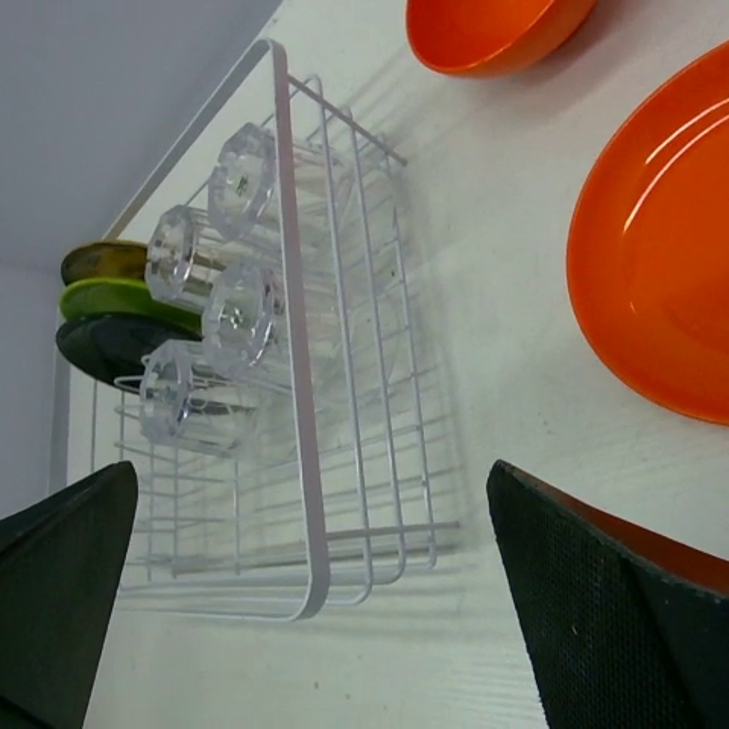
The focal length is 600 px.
**Question:** What distance along the pointing axis separates the jaws from the orange plate at (678,236)?
A. 12.0 centimetres
B. 23.4 centimetres
**Answer:** A.

**Question:** What distance along the pointing axis separates the jaws from the bowl at (479,38)?
A. 25.9 centimetres
B. 17.1 centimetres
**Answer:** A.

**Question:** What distance along the pointing axis separates the jaws from the black plate at (105,345)?
A. 24.9 centimetres
B. 37.8 centimetres
**Answer:** A.

**Question:** What distance along the pointing axis separates the jaws from the green plate at (87,296)?
A. 51.1 centimetres
B. 26.4 centimetres
**Answer:** B.

**Question:** Can you confirm the bowl at (479,38) lies to the right of the end effector?
A. Yes
B. No
**Answer:** A.

